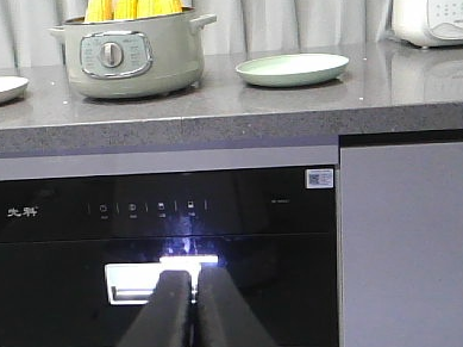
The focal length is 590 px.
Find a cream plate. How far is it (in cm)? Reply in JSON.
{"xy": [329, 64], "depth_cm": 105.9}
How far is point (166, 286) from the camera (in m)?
0.108
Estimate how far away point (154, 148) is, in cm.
89.2
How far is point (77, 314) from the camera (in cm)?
101.3
